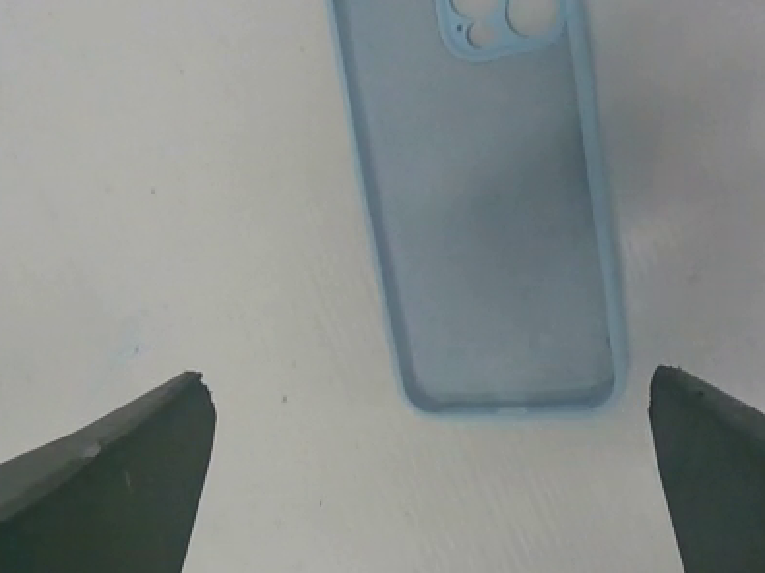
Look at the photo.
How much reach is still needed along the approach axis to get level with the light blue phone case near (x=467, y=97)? 126 mm.
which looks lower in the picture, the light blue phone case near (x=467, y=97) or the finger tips The finger tips.
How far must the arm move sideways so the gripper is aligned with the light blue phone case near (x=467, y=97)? Right by 11 mm.
